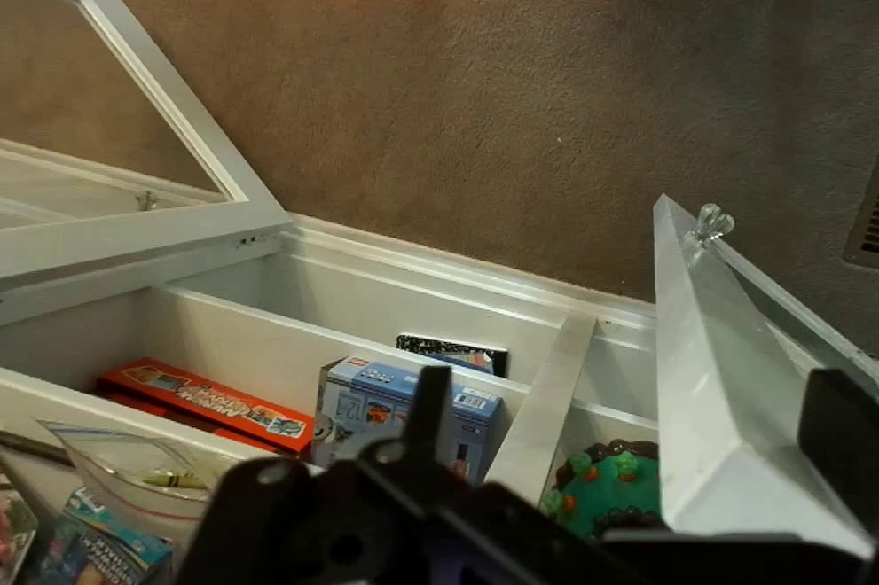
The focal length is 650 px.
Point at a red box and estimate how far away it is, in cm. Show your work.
Pixel: (175, 388)
Edge pixels: (114, 369), (311, 438)
Apparent size = √((311 − 114)² + (438 − 369)²) = 209 px
Actual size ≈ 26.8 cm
Depth = focal length × actual size ÷ apparent size = 650 × 26.8 ÷ 209 = 83.3 cm
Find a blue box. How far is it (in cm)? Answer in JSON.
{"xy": [364, 397], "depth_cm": 72.6}
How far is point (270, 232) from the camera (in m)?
1.064
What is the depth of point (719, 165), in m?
1.032
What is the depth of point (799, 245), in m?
1.039
